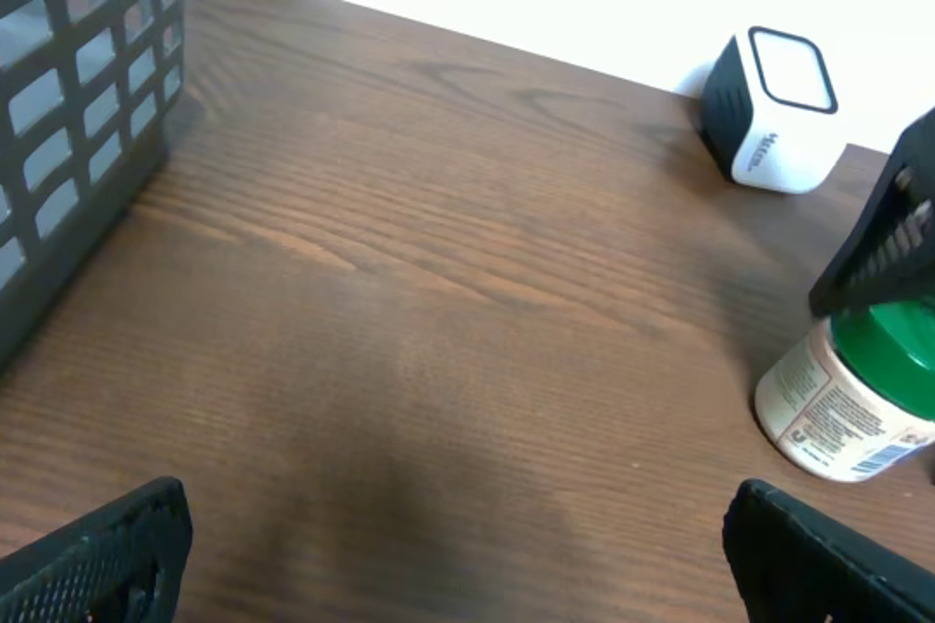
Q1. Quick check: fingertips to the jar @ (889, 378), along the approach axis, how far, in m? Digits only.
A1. 0.123

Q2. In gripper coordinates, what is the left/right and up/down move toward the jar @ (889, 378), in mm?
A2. right: 180 and down: 53

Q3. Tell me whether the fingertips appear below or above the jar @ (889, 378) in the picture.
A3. below

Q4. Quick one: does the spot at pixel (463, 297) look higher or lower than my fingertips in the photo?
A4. higher

